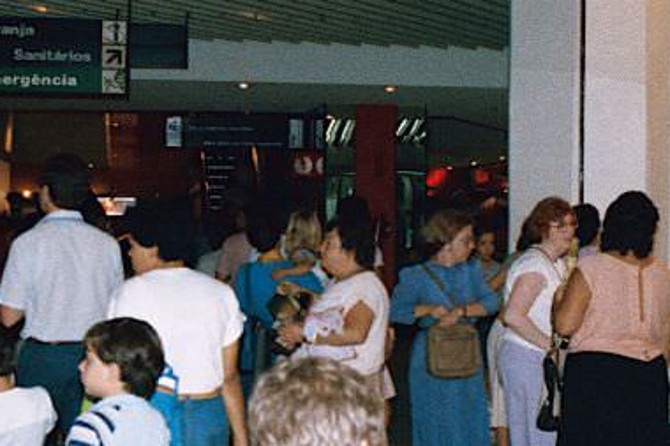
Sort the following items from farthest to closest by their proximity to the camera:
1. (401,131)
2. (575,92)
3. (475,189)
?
(475,189)
(401,131)
(575,92)

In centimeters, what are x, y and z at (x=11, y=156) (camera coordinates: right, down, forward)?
(-674, -139, 2401)

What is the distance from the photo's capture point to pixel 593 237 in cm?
656

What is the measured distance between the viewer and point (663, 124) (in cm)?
797

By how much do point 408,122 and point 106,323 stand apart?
1277cm

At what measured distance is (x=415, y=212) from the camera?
16717 millimetres

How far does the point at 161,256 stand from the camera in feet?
13.7

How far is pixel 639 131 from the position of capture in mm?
7769

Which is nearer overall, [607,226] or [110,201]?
[607,226]

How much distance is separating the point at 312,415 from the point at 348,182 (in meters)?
13.7

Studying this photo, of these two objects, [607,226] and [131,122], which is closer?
[607,226]

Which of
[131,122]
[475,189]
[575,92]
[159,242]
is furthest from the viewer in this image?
[475,189]

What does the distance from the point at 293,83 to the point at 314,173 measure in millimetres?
2620

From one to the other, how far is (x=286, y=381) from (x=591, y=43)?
6.05 meters

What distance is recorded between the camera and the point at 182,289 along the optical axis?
411cm

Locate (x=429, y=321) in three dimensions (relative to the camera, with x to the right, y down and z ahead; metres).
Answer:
(0.51, 0.53, 6.20)

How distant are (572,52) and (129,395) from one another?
5143mm

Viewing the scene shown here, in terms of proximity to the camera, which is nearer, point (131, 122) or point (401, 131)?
point (401, 131)

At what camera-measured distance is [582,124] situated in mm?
7713

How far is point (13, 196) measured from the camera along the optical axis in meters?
9.58

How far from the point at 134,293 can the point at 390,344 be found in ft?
7.15

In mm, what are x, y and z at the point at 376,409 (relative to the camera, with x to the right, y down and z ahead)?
(78, 351, 2158)

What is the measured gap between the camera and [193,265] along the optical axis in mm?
4217
